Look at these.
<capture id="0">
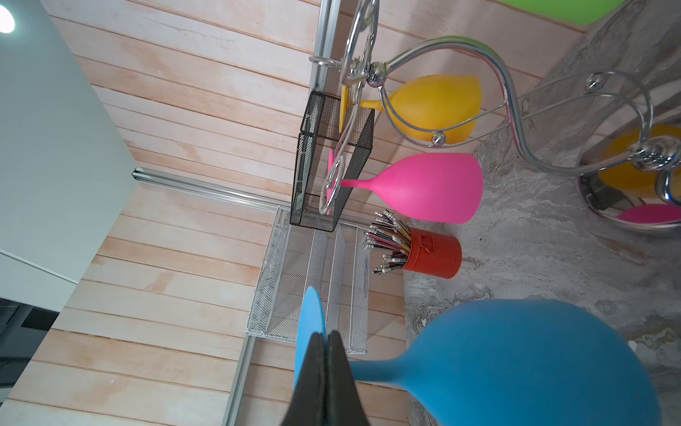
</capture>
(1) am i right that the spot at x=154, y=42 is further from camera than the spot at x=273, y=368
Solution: no
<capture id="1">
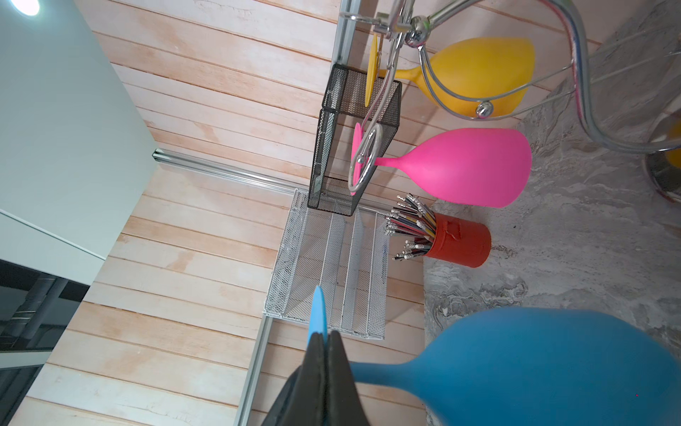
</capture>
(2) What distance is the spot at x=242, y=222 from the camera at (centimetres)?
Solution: 78.7
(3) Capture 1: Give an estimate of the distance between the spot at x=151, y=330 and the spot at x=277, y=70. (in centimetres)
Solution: 70.0
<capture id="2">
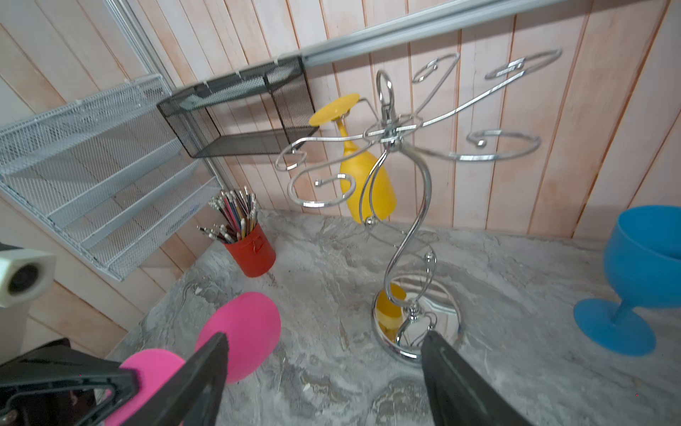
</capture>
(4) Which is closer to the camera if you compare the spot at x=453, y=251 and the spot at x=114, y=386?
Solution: spot at x=114, y=386
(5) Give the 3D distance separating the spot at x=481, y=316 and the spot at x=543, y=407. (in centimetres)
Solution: 11.3
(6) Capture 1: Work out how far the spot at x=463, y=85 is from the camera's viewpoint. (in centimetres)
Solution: 26.5
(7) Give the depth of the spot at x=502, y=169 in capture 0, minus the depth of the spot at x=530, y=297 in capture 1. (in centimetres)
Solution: 7.4
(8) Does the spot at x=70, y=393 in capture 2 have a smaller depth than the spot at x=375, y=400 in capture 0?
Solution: yes
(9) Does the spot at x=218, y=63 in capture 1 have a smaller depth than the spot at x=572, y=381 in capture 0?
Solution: no
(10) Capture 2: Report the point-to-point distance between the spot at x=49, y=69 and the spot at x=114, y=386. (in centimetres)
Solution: 66.4
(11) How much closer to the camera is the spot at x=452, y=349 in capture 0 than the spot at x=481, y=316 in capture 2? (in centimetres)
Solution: 25.9
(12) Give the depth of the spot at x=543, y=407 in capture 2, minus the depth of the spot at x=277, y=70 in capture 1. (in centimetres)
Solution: -23.4
